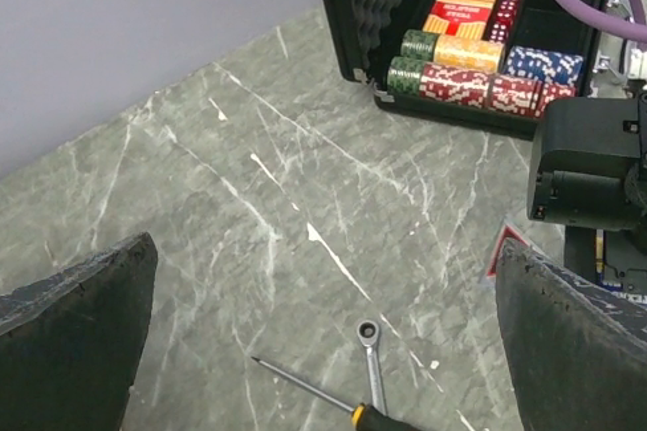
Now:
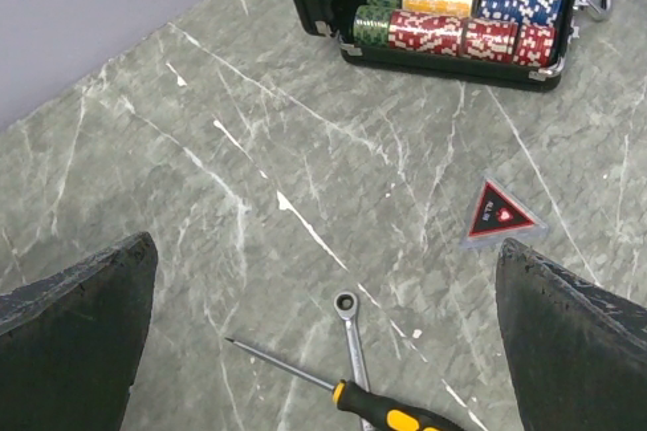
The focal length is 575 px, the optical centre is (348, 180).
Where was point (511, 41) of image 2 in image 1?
[534, 97]
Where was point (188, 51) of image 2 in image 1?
[230, 88]
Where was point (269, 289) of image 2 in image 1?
[295, 314]
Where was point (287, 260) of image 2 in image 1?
[313, 288]
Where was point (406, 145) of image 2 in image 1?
[431, 187]
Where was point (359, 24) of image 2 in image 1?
[393, 73]
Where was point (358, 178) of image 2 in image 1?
[385, 215]
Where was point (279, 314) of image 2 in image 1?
[303, 338]
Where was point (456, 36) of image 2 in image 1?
[483, 90]
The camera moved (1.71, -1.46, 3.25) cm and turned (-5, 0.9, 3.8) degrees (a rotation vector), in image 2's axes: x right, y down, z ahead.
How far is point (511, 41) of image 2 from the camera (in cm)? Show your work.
In image 1: (534, 97)
Lens distortion: small
Without the rotation = (534, 97) rotated by (5, -0.9, -3.8) degrees = (520, 33)
Shift in x = 520 - 511 = 9 px, too small to triangulate
Depth by eye: about 50.2 cm
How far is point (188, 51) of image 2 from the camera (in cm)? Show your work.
In image 1: (230, 88)
Lens distortion: small
Without the rotation = (230, 88) rotated by (5, -0.9, -3.8) degrees = (211, 44)
Shift in x = 211 - 188 = 23 px
Pixels from centre = 211 - 348 = -137 px
Depth = (focal length * move right - pixels from centre * move ahead) / shift = (575 * 1.71 - (-137) * 3.25) / 23 = (983.25 - (-445.25)) / 23 = 1428.5 / 23 = 62.1 cm
